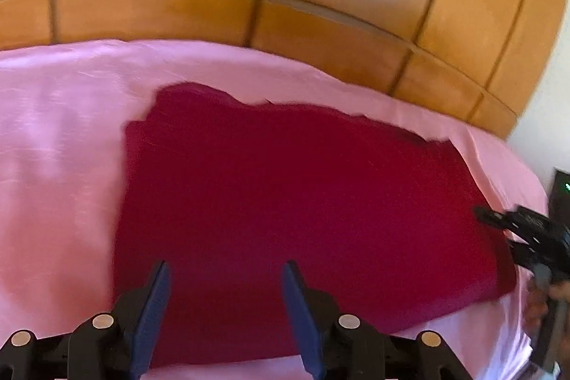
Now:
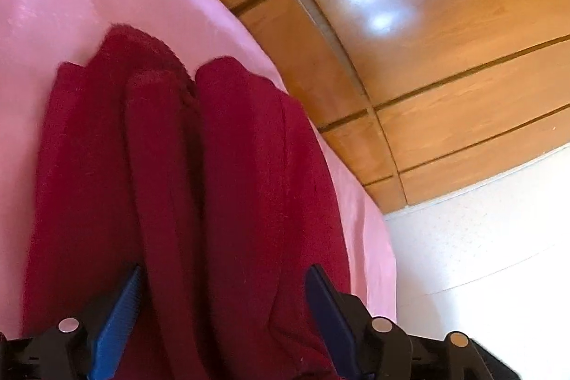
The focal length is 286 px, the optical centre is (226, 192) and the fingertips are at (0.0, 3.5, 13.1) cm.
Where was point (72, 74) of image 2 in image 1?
[137, 126]
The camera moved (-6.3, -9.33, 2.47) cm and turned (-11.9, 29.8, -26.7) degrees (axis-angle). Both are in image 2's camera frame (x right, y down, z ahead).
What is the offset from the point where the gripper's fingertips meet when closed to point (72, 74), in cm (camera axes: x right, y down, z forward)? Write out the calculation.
In image 1: (137, 126)
Lens distortion: large, but it has little effect on this depth
With the camera's turn undone = (137, 126) rotated by (11.9, -29.8, 26.7) degrees = (-12, -74)
Disparity in y = -74 − 74 = -148 px
Pixels from centre = -74 − 192 = -266 px
Depth = (focal length × move down − pixels from centre × move ahead) / disparity = (286 × (-9.33) − (-266) × 2.47) / (-148) = (-2668.38 − (-657.02)) / (-148) = -2011.36 / (-148) = 13.6 cm
Right of the camera ≈ -8.8 cm
Down from the camera ≈ -6.8 cm
From the fingertips = (right, down, depth) − fingertips = (-8.8, -6.8, 13.6) − (0.0, 3.5, 13.1) = (-8.8, -10.3, 0.5) cm
Would closing now pinch that exact spot? no
